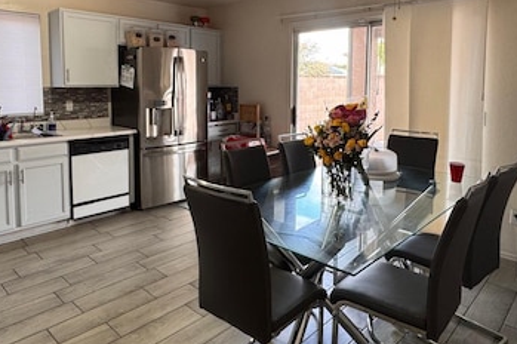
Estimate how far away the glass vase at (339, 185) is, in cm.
240.4
